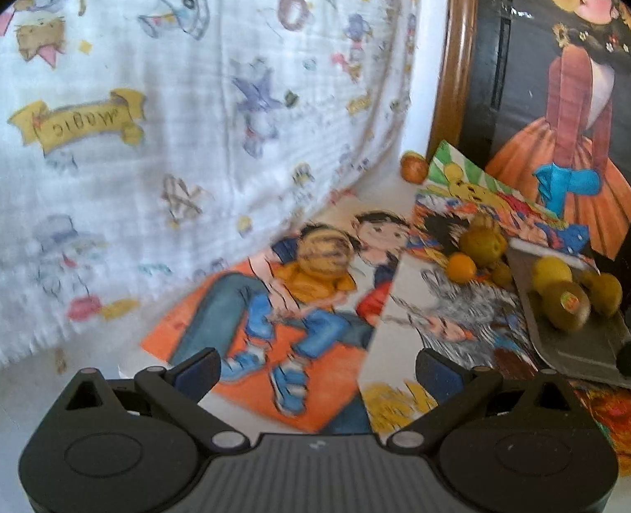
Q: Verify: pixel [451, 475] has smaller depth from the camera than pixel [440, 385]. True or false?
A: True
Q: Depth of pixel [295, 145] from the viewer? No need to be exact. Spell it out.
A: Twenty-six centimetres
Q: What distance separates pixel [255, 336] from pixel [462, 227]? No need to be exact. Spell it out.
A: Thirty-nine centimetres
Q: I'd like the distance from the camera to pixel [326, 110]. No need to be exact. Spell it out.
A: Twenty-eight centimetres
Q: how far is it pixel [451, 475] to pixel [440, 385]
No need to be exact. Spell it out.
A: Seven centimetres
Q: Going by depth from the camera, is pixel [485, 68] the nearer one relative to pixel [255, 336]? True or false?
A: False
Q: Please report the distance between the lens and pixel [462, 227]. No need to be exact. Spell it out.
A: Forty-six centimetres
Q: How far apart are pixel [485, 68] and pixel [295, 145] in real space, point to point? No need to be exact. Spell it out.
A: Eighty-four centimetres
